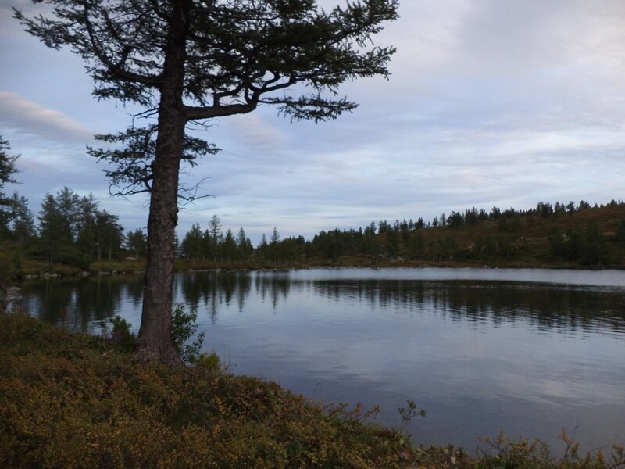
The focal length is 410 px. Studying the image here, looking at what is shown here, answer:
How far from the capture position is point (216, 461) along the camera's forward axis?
16.0ft

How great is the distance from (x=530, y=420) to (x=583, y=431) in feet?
4.55

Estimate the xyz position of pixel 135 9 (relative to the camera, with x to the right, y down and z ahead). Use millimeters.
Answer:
(-4490, -5700, 10445)

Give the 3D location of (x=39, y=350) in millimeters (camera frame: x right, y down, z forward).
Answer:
(-6043, 2568, 9109)

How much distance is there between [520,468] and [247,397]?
4.94m

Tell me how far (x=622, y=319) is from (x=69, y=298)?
5037cm

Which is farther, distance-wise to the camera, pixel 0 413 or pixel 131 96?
pixel 131 96

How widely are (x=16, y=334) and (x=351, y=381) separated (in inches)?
448

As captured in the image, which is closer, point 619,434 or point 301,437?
point 301,437

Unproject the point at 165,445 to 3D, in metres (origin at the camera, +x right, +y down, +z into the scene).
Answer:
(-1.76, 2.52, 4.93)

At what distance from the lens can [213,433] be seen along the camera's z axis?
17.8 ft

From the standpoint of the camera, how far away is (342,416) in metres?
11.7

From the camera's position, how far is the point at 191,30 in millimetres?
10781

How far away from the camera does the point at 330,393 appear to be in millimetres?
14938

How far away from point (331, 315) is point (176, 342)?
72.7 ft

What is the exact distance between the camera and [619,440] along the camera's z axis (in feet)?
37.4

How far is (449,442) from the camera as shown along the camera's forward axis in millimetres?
10922

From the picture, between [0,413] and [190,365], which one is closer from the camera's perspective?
[0,413]

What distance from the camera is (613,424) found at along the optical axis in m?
12.6

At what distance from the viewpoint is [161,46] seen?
37.0 ft

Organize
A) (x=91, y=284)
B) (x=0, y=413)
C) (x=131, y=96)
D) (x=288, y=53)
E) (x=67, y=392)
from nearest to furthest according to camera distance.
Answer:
(x=0, y=413)
(x=67, y=392)
(x=288, y=53)
(x=131, y=96)
(x=91, y=284)

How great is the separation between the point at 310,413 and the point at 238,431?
7.68 feet

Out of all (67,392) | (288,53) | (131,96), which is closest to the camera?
(67,392)
